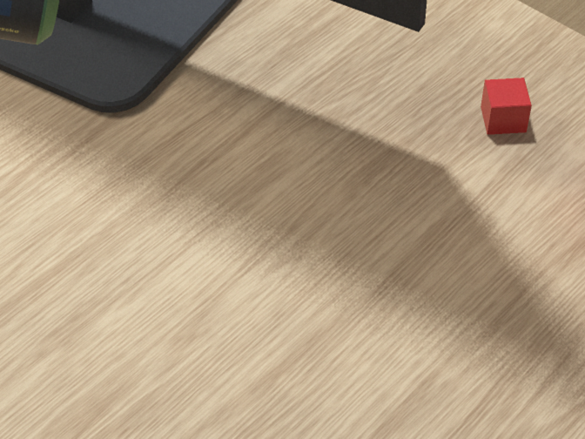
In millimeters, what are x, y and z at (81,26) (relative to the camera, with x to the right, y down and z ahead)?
(-145, -132, 773)

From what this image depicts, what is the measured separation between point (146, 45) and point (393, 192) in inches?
7.98

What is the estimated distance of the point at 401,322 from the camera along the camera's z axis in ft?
2.052

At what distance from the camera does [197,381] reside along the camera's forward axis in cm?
60.4

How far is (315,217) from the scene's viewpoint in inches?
26.56

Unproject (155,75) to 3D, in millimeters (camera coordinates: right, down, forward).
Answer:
(-90, -95, 741)

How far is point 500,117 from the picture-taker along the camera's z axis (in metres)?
0.701

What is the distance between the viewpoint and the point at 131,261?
65.7cm

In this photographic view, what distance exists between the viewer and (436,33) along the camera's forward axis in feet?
2.543

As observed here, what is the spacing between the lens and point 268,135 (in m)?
0.718

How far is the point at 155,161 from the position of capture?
27.80 inches

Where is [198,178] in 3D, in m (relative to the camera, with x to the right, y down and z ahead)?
(-0.058, -0.026, 0.696)

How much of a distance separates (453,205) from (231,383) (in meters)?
0.178

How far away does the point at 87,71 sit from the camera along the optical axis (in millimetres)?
745
